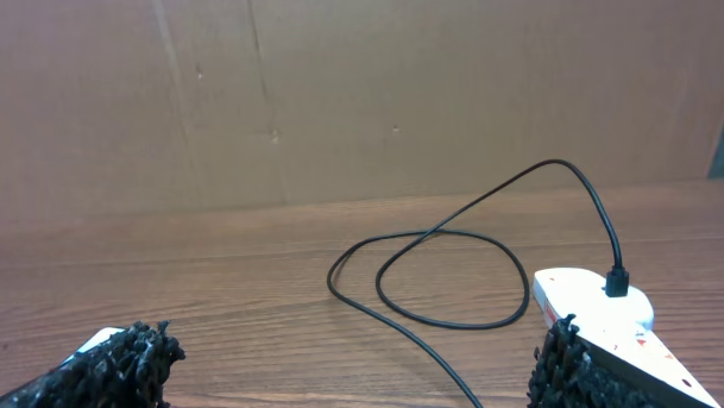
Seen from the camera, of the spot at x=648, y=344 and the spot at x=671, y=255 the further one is the spot at x=671, y=255.
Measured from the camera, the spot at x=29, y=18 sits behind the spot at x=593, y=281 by 0.21 metres.
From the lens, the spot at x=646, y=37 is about 0.51 metres away.
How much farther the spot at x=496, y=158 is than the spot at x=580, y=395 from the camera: 0.50 metres.
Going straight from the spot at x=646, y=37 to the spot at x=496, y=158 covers 0.24 metres.
